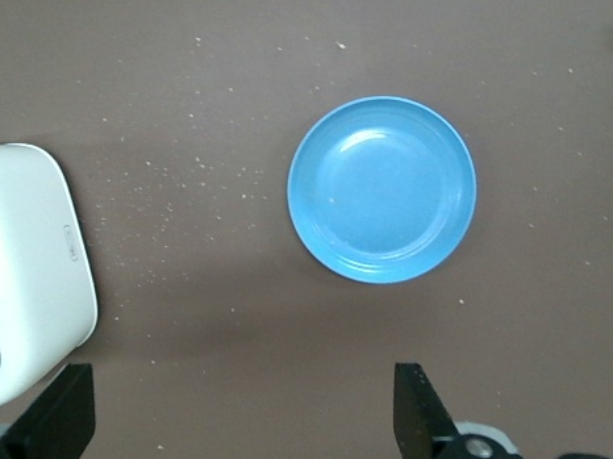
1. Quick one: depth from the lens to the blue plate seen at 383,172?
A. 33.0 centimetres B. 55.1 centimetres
B
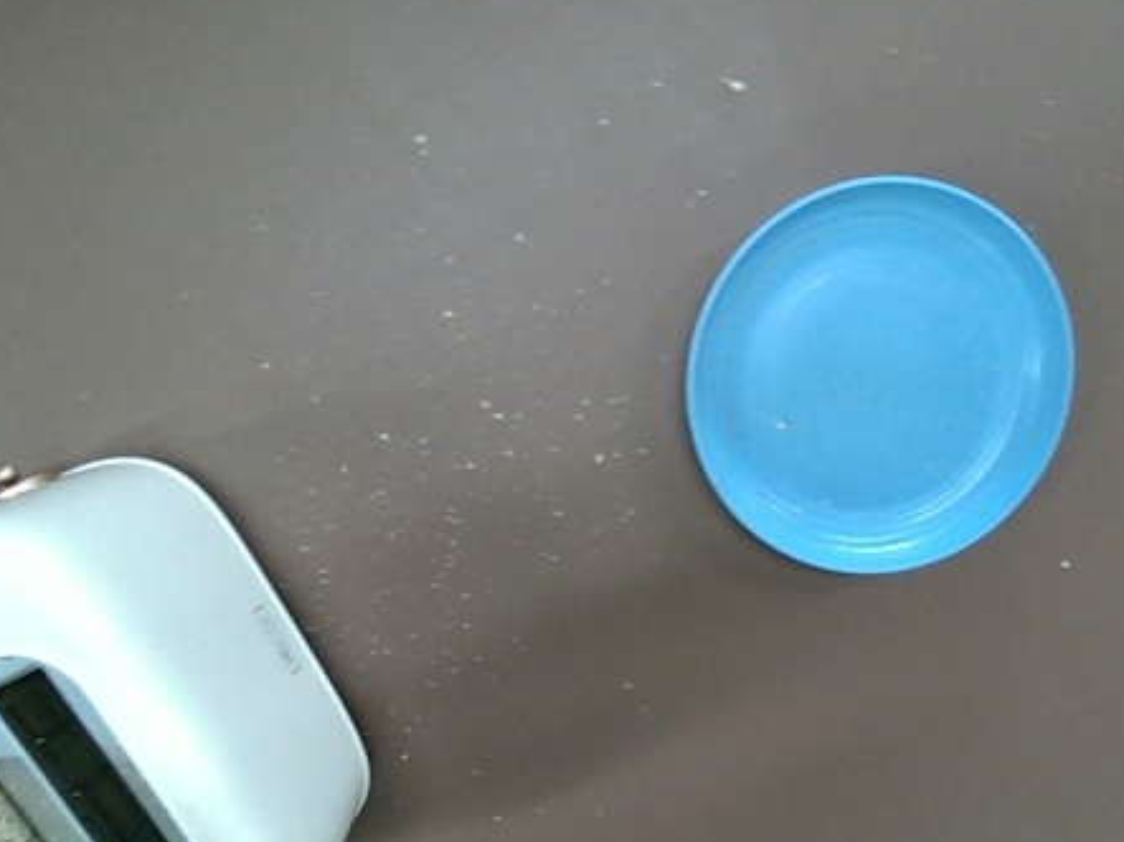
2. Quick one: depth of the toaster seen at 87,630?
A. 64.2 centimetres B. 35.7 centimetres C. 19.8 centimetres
B
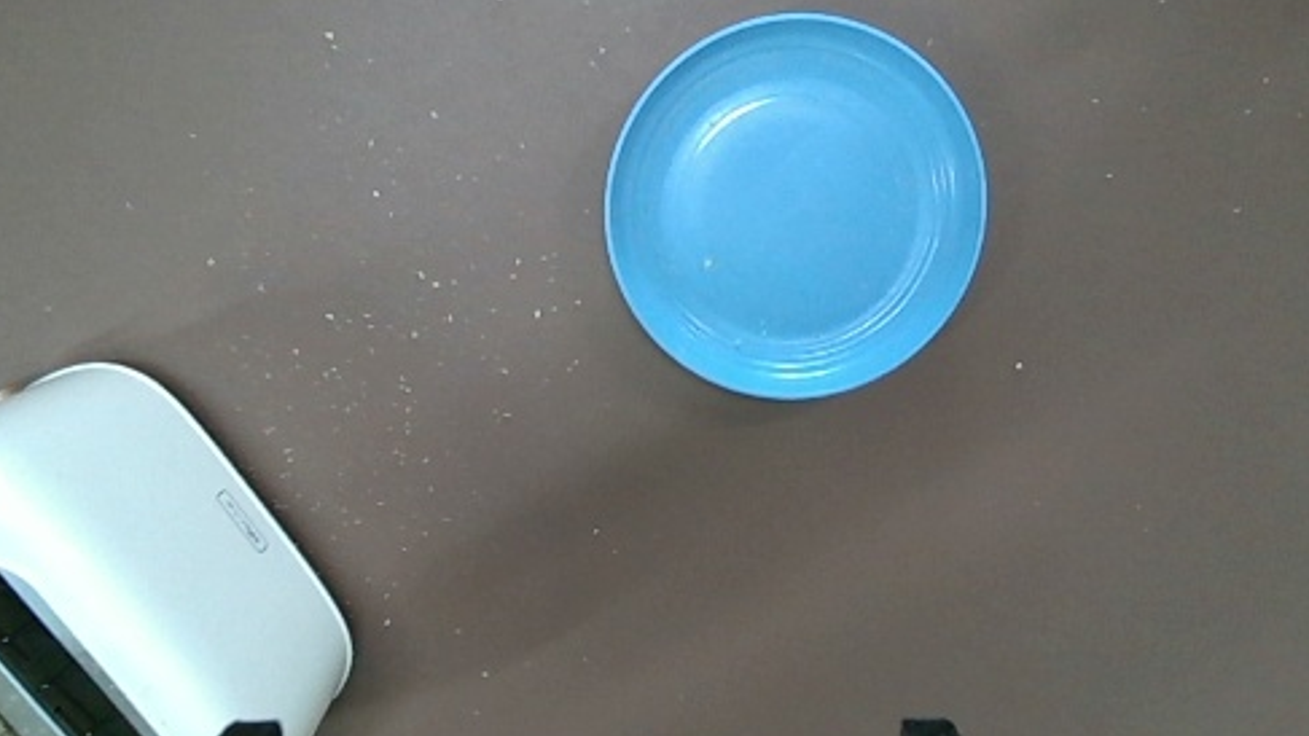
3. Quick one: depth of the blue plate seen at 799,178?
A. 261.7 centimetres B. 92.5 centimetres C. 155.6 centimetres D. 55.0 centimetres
D
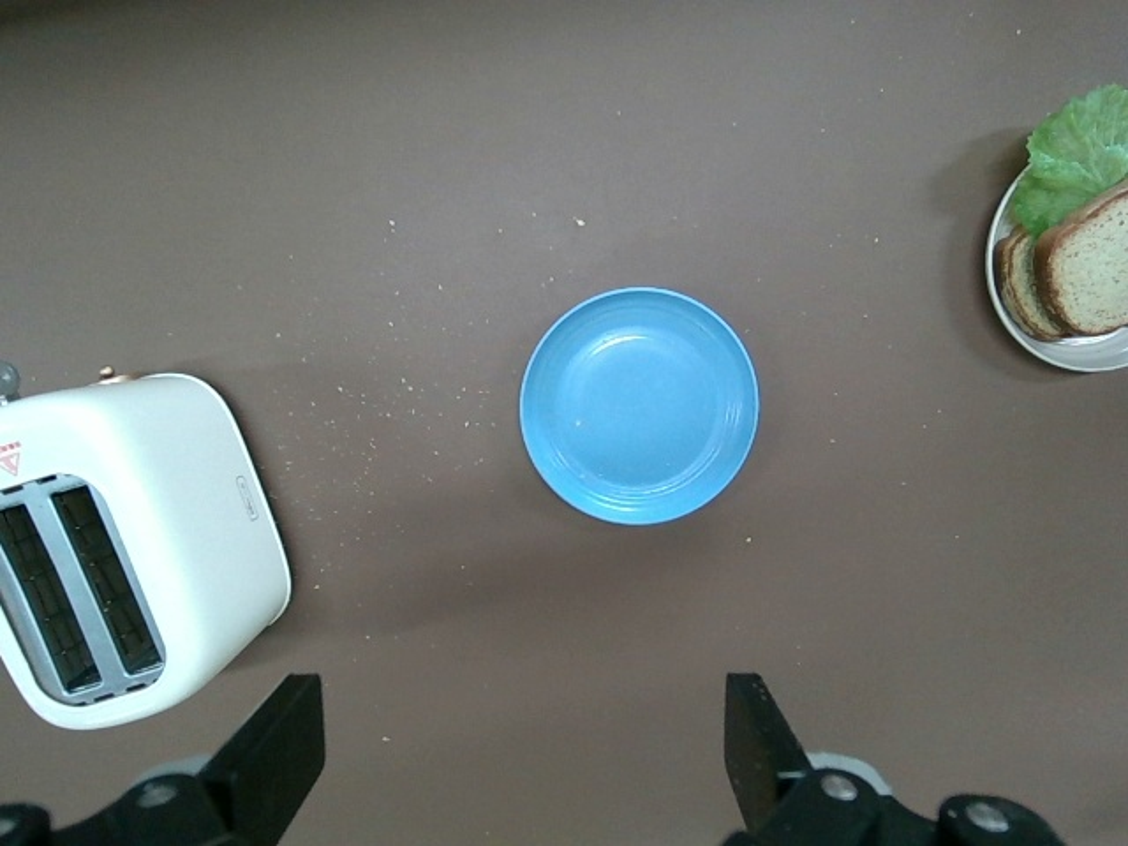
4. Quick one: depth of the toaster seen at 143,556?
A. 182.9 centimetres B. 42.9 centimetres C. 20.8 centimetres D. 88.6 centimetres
B
